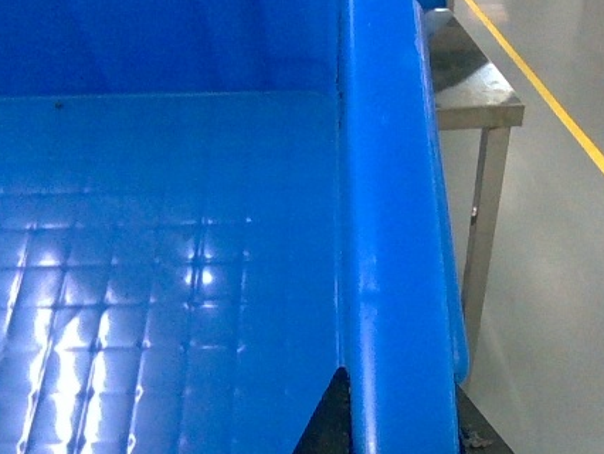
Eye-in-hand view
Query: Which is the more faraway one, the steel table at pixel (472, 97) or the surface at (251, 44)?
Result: steel table at pixel (472, 97)
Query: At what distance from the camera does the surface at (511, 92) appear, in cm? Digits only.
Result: 99.1
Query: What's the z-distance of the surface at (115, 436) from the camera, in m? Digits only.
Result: 0.234
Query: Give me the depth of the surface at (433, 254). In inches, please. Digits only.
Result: 3.7
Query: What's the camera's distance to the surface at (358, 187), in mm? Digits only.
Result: 105
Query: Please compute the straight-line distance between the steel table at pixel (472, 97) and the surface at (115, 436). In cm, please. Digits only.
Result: 90.8
